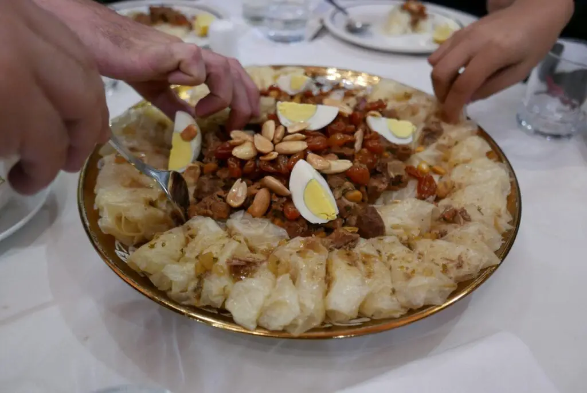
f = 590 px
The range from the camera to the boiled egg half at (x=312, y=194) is 0.50 m.
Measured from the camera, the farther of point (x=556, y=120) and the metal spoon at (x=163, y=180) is point (x=556, y=120).
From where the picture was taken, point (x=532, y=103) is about 0.68 m away.
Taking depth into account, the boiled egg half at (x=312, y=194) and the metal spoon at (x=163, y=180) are 0.13 m apart.
